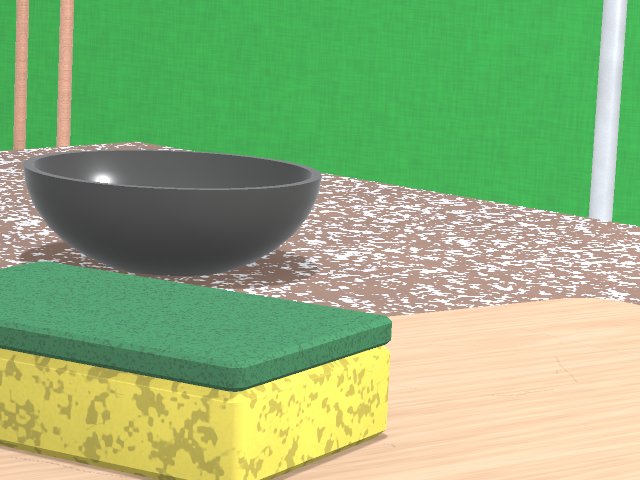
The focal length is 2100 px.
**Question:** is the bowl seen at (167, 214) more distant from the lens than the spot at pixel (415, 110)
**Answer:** nope

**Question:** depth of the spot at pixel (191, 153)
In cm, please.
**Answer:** 71.1 centimetres

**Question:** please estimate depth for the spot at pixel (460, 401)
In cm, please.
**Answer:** 50.4 centimetres

